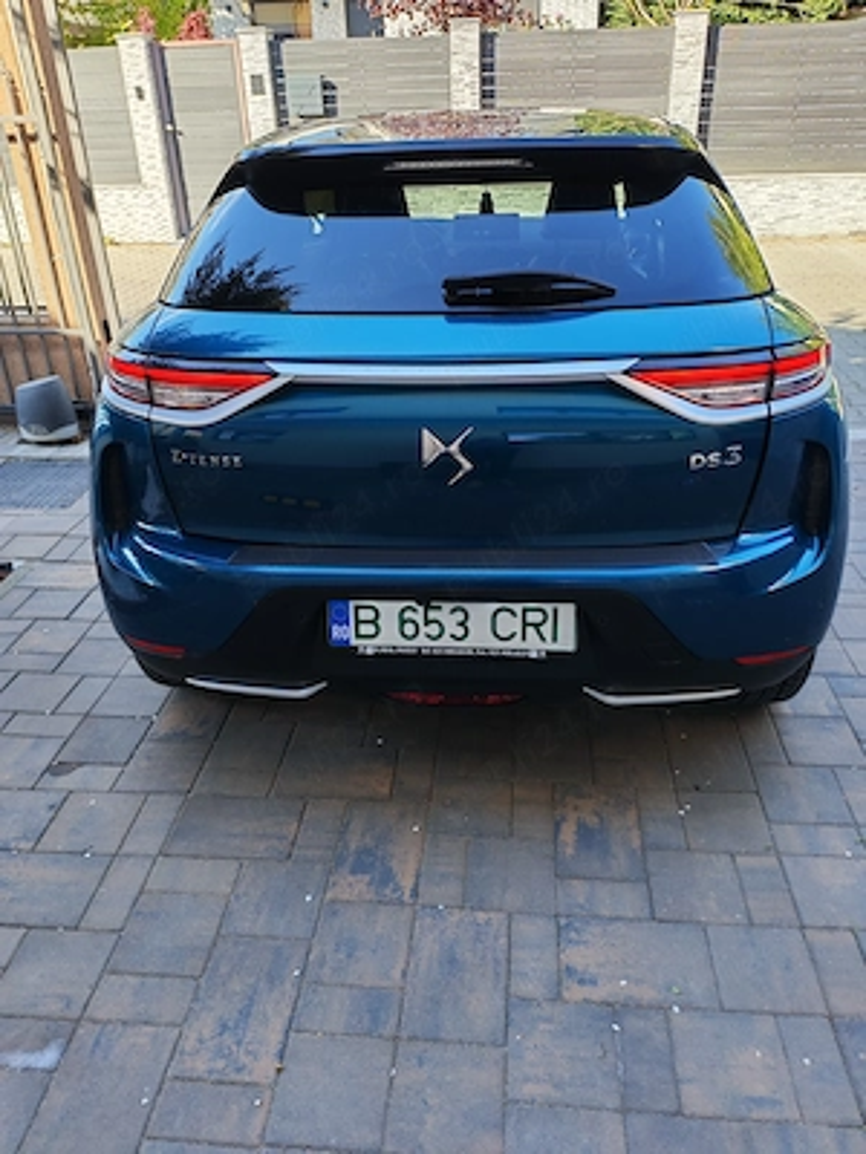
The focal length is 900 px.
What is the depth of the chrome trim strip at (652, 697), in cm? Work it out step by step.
Edge pixels: (582, 692), (739, 694)
Real size ≈ 35.9 cm
Size in pixels = sqrt((739 - 582)^2 + (694 - 692)^2) = 157 px
Depth = focal length * real size / size in pixels = 900 * 35.9 / 157 = 205.8 cm
